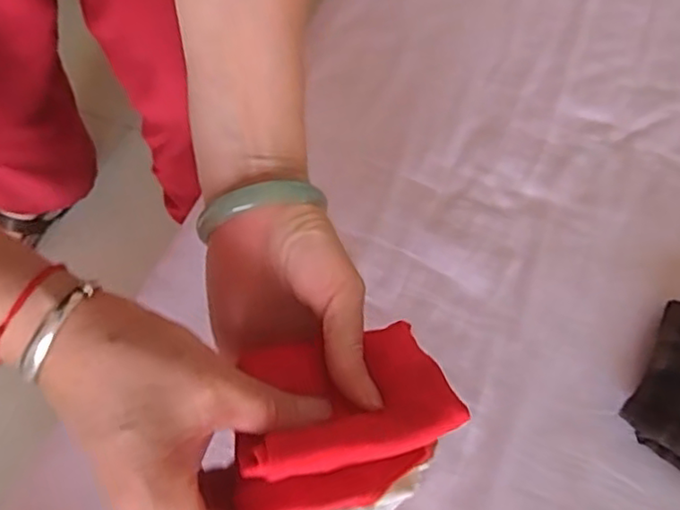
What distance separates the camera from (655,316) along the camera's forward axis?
442 mm

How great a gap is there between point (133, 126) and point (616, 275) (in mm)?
870

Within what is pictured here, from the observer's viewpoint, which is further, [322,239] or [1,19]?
[1,19]

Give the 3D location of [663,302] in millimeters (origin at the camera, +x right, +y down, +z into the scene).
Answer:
(234, 34, 444)

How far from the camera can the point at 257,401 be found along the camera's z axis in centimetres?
26.8

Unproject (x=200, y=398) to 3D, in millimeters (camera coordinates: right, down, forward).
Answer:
(-54, 56, 252)

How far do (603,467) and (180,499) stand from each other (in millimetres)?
283

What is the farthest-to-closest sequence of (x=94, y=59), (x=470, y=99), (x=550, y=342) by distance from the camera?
(x=94, y=59) > (x=470, y=99) > (x=550, y=342)

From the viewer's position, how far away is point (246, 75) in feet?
0.989

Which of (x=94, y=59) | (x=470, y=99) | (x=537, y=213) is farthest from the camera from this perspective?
(x=94, y=59)

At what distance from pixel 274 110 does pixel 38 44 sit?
451mm

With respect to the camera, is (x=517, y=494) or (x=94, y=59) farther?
(x=94, y=59)

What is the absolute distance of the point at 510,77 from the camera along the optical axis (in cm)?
56.1

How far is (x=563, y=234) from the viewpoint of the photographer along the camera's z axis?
0.484m

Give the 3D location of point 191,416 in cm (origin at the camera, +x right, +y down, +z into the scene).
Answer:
(-5.8, 6.3, 25.2)

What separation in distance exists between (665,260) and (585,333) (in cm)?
9.0

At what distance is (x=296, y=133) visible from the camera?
0.316 m

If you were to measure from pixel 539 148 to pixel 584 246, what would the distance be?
99 millimetres

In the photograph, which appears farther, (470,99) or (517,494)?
(470,99)

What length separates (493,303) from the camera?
45.6 centimetres

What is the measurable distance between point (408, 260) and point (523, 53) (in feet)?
0.822

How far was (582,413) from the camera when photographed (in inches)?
16.53

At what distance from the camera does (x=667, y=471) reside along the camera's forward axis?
0.401m
